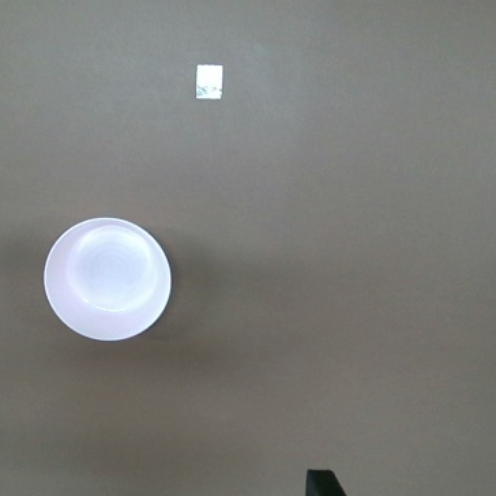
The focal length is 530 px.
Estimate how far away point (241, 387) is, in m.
0.578
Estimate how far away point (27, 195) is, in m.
0.519
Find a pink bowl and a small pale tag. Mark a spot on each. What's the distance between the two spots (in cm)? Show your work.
Pink bowl: pixel (109, 278), depth: about 53.8 cm
Small pale tag: pixel (209, 81), depth: about 49.6 cm
Offset in the image plane: about 21.1 cm
Depth offset = 53.8 - 49.6 = 4.2 cm
Straight-line distance = sqrt(offset in the image plane^2 + depth offset^2) = sqrt(21.1^2 + 4.2^2) = 21.5 cm
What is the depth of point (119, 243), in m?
0.530
